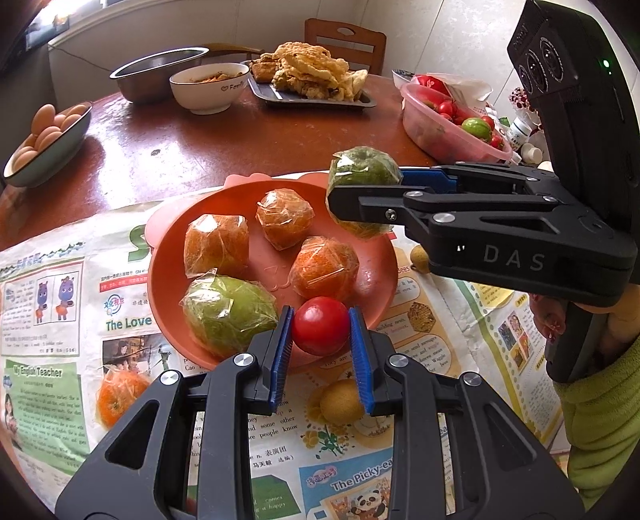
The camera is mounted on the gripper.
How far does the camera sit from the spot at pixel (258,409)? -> 6.6 centimeters.
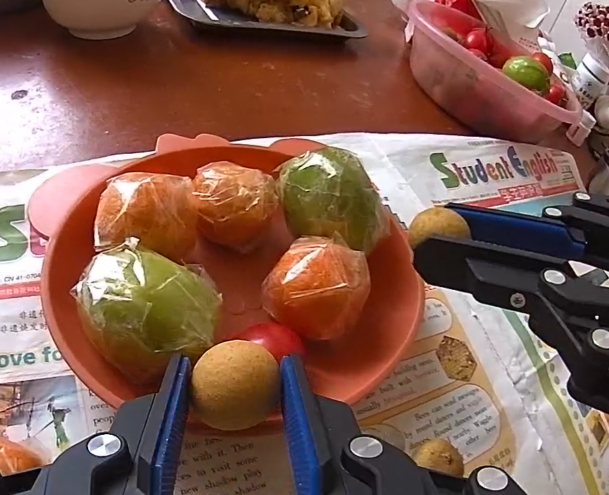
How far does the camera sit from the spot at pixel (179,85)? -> 27.5 centimeters.
